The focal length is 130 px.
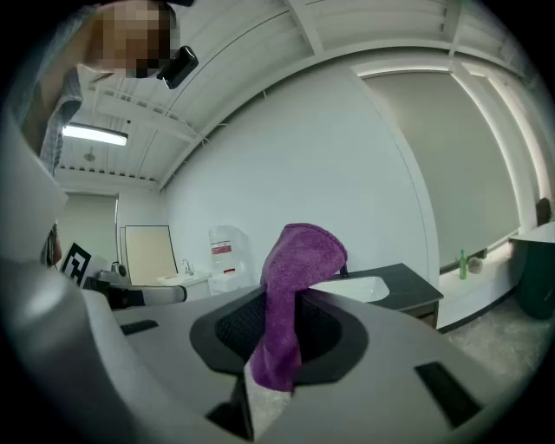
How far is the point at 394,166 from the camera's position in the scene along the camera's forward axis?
715 mm

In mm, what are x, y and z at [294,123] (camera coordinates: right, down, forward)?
(150, -944, 1089)

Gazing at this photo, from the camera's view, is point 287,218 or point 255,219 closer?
point 287,218

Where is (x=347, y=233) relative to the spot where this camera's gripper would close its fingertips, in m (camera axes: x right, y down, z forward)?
(0.499, 0.037, 0.771)

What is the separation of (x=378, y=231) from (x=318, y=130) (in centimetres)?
94.5

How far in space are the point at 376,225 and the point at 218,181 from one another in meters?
1.76

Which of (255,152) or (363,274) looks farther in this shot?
(255,152)

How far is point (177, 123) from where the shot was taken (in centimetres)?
137.7

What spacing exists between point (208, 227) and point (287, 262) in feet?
5.98

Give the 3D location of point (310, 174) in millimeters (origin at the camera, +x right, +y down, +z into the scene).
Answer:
(260, -379, 1014)

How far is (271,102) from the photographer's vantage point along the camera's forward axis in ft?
4.01

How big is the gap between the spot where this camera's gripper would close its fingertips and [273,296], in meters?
0.02

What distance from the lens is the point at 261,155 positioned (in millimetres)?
1258

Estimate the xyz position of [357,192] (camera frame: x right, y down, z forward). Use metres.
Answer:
(0.565, -0.203, 0.846)

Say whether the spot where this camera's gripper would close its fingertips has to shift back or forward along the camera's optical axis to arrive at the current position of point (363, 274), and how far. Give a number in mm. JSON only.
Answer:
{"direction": "forward", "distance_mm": 650}

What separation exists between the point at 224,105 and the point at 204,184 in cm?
116.4

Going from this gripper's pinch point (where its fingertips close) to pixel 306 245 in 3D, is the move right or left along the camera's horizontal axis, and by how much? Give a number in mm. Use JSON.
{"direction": "right", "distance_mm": 28}

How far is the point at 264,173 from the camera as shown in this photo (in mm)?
1227

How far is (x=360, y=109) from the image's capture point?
0.80 metres

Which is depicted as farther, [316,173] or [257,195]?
[257,195]

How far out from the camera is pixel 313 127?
1.00 metres

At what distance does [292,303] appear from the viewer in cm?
8.3

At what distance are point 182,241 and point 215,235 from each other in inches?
58.28

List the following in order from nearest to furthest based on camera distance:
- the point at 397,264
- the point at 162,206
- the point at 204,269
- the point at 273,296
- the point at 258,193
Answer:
the point at 273,296 → the point at 397,264 → the point at 258,193 → the point at 204,269 → the point at 162,206

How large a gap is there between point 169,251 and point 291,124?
3203 mm

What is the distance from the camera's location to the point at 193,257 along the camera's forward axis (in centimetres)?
185.6

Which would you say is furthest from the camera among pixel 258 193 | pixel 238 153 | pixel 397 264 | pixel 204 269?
pixel 204 269
